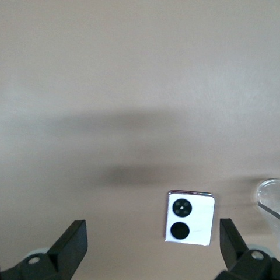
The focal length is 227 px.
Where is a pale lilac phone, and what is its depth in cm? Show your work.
Pixel: (190, 217)
Edges: (187, 244), (192, 192)
Apparent span = √((192 − 187)² + (244 − 192)²) = 52 px
Physical span ≈ 8.9 cm
Distance from the camera = focal length × physical span ÷ apparent span = 227 × 8.9 ÷ 52 = 38.9 cm
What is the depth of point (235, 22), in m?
0.330
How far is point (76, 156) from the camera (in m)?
0.367
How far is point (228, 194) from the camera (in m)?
0.366
